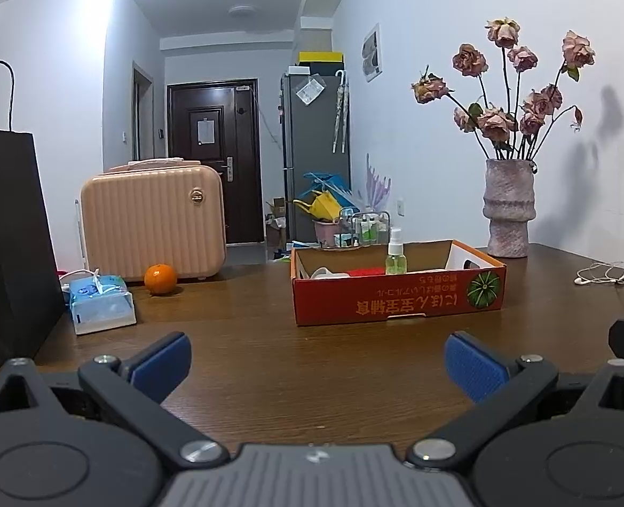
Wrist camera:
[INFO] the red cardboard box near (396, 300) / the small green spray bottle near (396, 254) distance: 7.0 centimeters
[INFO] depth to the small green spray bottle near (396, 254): 59.3 centimeters
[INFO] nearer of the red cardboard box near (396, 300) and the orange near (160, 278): the red cardboard box
